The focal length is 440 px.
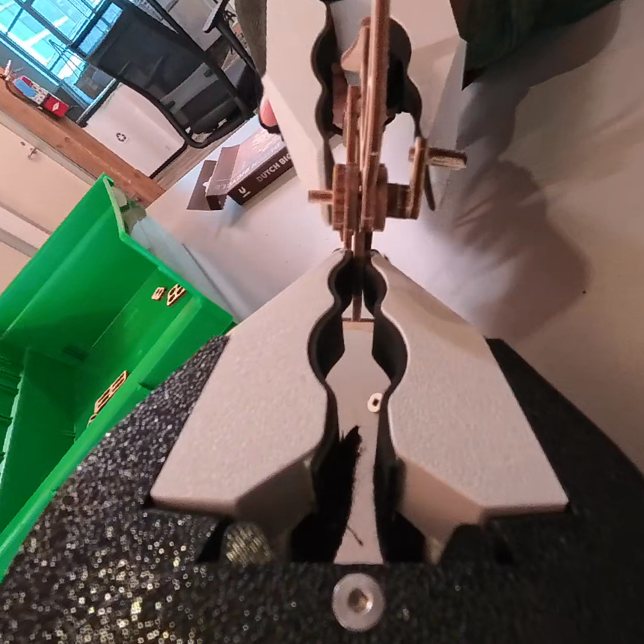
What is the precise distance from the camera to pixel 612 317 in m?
0.14

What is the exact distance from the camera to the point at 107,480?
71 millimetres

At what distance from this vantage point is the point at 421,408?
0.08 metres

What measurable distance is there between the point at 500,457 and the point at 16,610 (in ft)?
0.22

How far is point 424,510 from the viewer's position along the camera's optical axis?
0.232 ft

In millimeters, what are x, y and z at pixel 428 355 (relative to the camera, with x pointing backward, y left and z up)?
(-90, -23, -7)

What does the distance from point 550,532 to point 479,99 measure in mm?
277

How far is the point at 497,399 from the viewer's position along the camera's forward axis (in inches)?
3.12

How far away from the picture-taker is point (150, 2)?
296.7cm

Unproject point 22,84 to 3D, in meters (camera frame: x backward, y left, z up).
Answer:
(-3.000, 1.981, 1.603)

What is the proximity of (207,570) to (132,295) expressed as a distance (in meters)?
0.51

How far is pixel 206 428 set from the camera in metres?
0.08

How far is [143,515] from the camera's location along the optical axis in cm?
6.6

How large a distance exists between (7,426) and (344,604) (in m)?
0.42

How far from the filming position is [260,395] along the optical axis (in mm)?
84

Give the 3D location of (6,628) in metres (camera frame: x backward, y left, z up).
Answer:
(-0.056, 0.036, -0.035)

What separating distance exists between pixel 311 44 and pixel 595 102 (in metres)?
0.14
